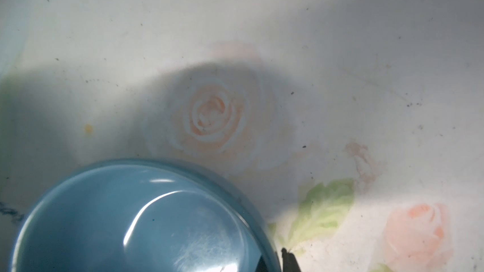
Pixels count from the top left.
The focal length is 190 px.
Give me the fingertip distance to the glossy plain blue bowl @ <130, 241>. 87 mm
